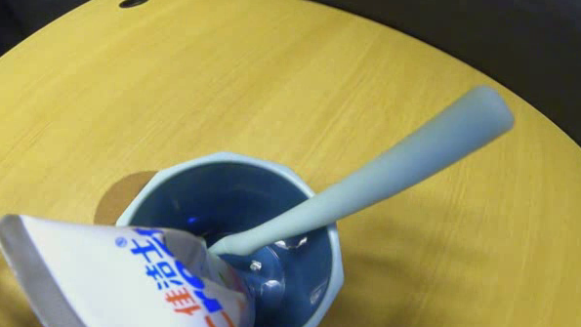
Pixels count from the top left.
Of the spot at [276, 149] and the spot at [352, 276], the camera is closer to the spot at [352, 276].
Of the spot at [338, 276] and the spot at [48, 105], the lower depth value goes to the spot at [338, 276].
Judging by eye, the spot at [402, 34] is 0.362 meters from the camera.
The camera sees the spot at [223, 8] at a depth of 0.367 meters.
